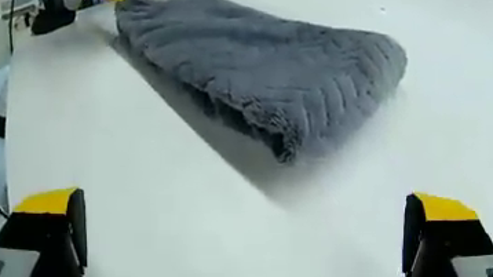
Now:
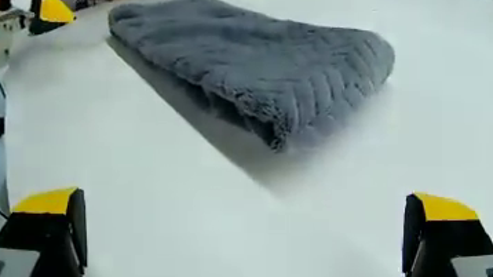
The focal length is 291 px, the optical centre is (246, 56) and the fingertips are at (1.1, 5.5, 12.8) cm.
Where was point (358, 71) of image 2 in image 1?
[369, 77]
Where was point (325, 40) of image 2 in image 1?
[336, 43]
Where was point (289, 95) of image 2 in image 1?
[299, 105]
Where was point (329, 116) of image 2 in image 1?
[341, 126]
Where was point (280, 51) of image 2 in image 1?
[288, 55]
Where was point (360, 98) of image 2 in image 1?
[372, 106]
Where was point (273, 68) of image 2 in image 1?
[281, 73]
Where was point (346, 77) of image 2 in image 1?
[358, 85]
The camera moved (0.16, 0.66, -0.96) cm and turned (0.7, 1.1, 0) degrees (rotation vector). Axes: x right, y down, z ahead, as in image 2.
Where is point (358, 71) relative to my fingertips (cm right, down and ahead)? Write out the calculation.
In image 1: (369, 77)
Lens distortion: small
Corrected for the turn = (369, 77) rotated by (-0.7, -1.1, 0) degrees = (363, 80)
Shift in y = 80 − 71 = 9 px, too small to triangulate
Depth by eye ≈ 22.6 cm
Right of the camera ≈ 9.2 cm
Down from the camera ≈ 1.2 cm
From the fingertips = (right, down, depth) − fingertips = (9.2, 1.2, 22.6) − (1.1, 5.5, 12.8) = (8.1, -4.3, 9.8) cm
If I closed now, would that point be between the fingertips? no
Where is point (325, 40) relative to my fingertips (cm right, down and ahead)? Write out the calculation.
In image 1: (336, 43)
Lens distortion: small
Corrected for the turn = (336, 43) rotated by (-0.7, -1.1, 0) degrees = (330, 47)
Shift in y = 47 − 40 = 7 px, too small to triangulate
Depth by eye ≈ 28.8 cm
Right of the camera ≈ 8.0 cm
Down from the camera ≈ -1.6 cm
From the fingertips = (right, down, depth) − fingertips = (8.0, -1.6, 28.8) − (1.1, 5.5, 12.8) = (6.9, -7.1, 16.0) cm
If I closed now, would that point be between the fingertips? no
